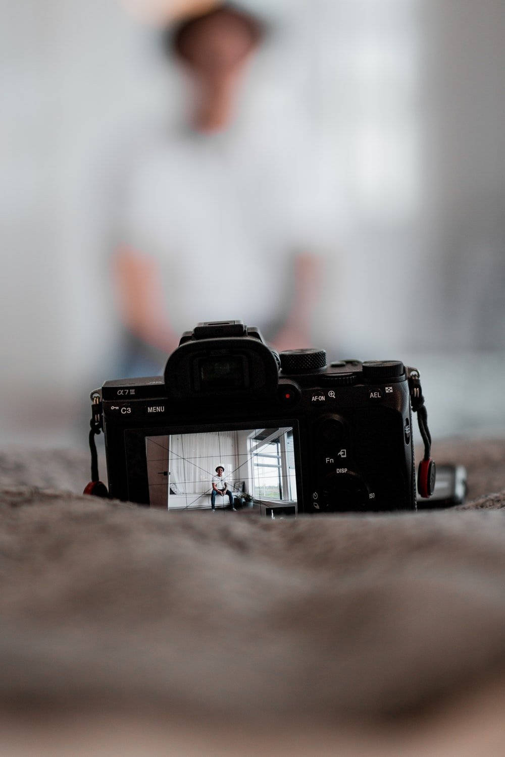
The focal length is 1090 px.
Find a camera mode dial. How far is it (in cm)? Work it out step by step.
Pixel: (303, 360)
Endpoints: (281, 362), (325, 358)
Size in pixels = √((325 - 281)² + (362 - 358)²) = 44 px
Real size ≈ 1.9 cm
Distance = focal length × real size / size in pixels = 1090 × 1.9 / 44 = 47.1 cm
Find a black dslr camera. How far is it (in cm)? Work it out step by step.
Pixel: (262, 430)
Endpoints: (92, 424), (428, 436)
Size in pixels = √((428 - 92)² + (436 - 424)²) = 336 px
Real size ≈ 13.4 cm
Distance = focal length × real size / size in pixels = 1090 × 13.4 / 336 = 43.5 cm
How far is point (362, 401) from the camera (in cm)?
44.8
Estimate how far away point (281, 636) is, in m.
0.258
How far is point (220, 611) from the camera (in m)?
0.264
